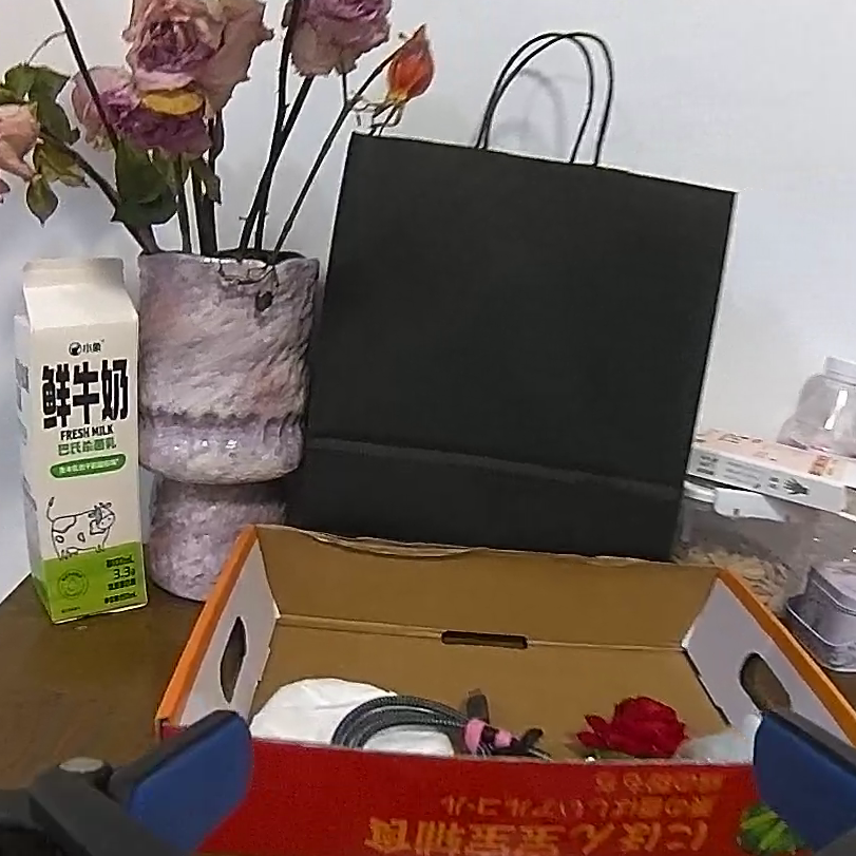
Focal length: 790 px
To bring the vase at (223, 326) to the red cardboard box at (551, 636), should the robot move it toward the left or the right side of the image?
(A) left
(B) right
(B)
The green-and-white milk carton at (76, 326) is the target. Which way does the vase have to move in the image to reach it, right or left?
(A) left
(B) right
(A)
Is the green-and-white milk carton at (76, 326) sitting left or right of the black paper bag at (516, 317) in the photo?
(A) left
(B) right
(A)
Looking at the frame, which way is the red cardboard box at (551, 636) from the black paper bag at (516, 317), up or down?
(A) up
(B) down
(B)
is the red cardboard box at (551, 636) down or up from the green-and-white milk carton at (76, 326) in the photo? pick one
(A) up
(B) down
(B)
